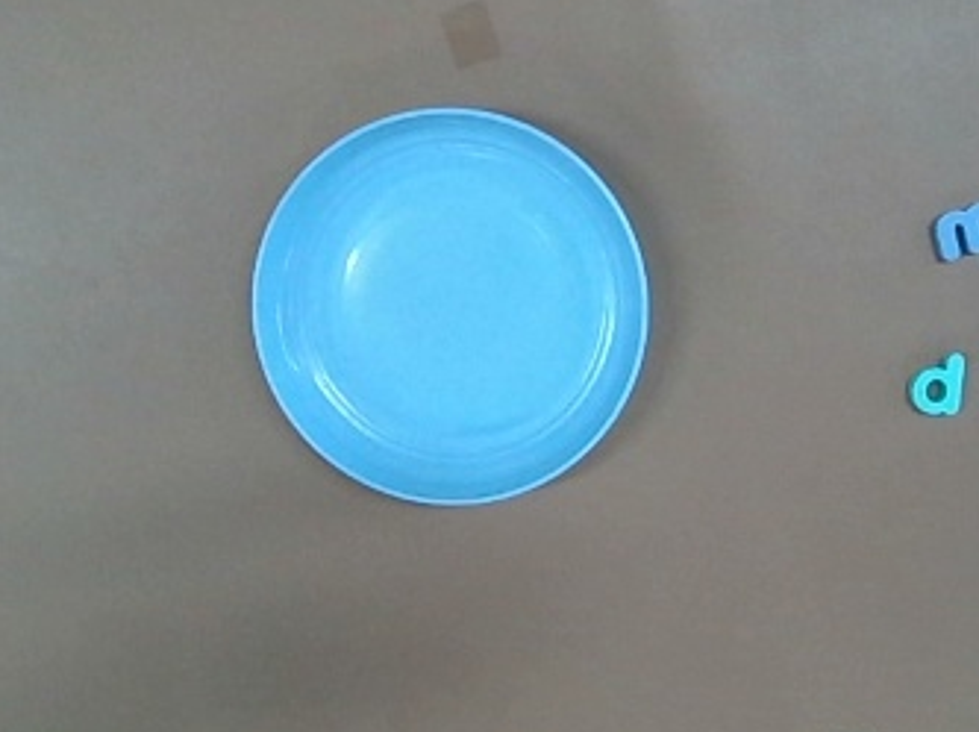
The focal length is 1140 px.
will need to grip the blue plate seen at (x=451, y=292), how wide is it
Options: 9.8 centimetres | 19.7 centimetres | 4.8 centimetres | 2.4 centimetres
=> 19.7 centimetres
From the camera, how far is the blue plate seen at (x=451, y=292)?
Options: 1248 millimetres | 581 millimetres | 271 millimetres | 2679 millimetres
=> 581 millimetres
